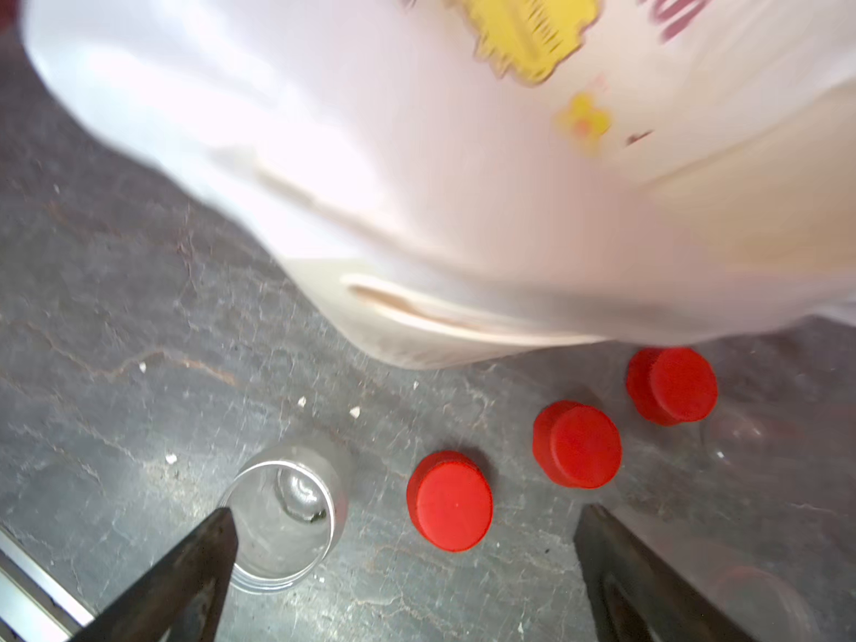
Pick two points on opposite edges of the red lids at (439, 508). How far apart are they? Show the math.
Physical size ≈ 6.7 cm
Opposite edges: (415, 526), (484, 476)
Size in pixels = sqrt((484 - 415)^2 + (526 - 476)^2) = 85 px
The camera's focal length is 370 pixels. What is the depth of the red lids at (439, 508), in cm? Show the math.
Depth = focal length * physical size / size in pixels = 370 * 6.7 / 85 = 29.2 cm
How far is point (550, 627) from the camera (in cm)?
31.3
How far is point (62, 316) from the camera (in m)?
0.33
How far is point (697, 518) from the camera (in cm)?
34.0
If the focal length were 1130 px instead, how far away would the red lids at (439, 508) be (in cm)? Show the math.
Depth = focal length * physical size / size in pixels = 1130 * 6.7 / 85 = 89.1 cm
